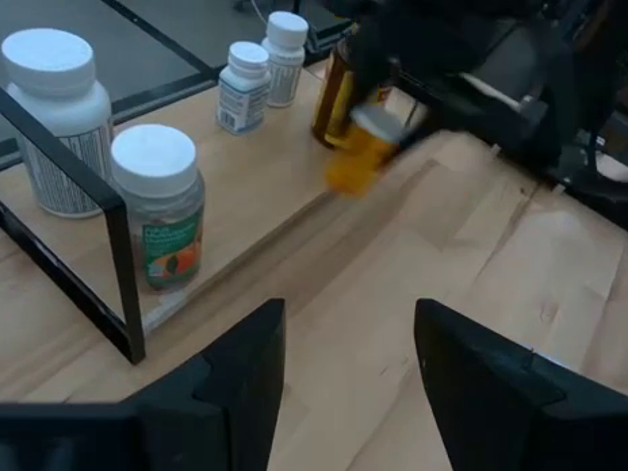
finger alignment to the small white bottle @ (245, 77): 0.080 m to the left, 0.063 m up
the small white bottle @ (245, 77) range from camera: 0.431 m
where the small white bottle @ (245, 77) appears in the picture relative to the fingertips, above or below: above
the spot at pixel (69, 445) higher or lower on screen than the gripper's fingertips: lower
